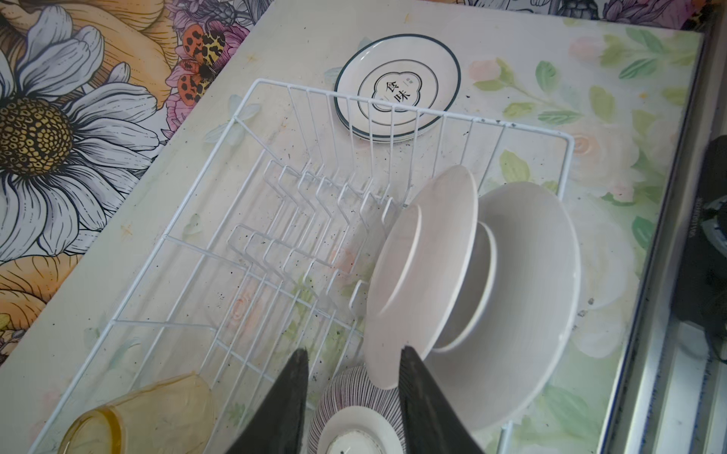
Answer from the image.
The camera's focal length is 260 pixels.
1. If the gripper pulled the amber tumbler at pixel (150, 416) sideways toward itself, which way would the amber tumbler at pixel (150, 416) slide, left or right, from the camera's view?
right
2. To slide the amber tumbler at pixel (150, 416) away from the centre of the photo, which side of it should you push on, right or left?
right
